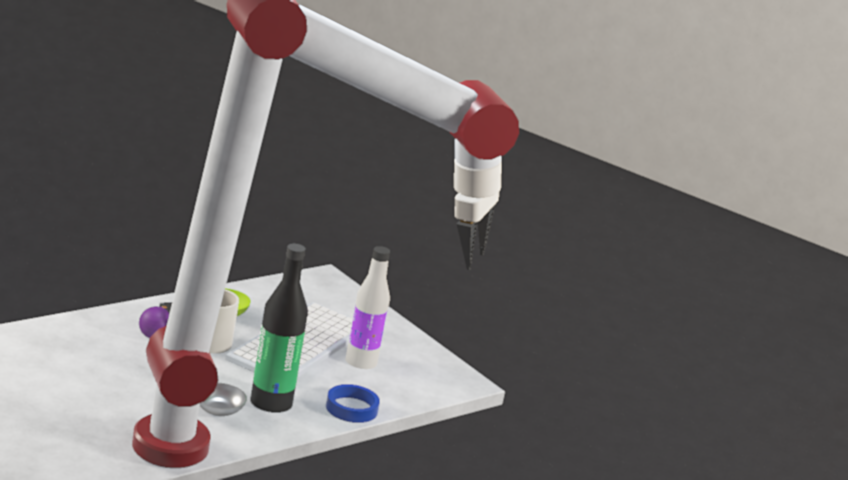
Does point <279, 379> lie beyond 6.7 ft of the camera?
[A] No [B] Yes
B
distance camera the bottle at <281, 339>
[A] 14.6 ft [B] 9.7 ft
B
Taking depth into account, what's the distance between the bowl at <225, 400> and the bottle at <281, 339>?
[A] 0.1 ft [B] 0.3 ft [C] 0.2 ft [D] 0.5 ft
D
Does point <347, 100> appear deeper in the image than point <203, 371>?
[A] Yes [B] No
A
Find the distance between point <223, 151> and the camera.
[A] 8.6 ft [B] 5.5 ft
A
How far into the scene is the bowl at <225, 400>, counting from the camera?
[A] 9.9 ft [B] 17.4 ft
A
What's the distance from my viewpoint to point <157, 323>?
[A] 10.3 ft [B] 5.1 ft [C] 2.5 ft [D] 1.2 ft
A
